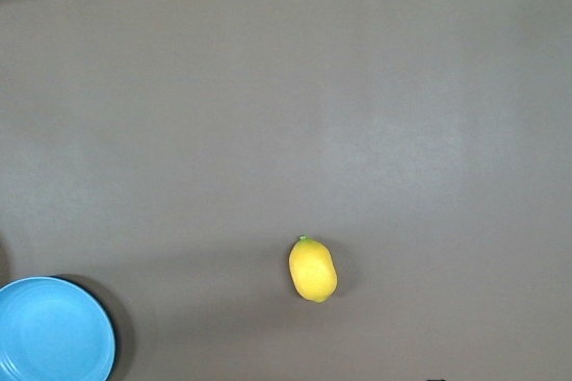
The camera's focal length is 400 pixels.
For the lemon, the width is 0.057 m.
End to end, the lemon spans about 0.094 m.
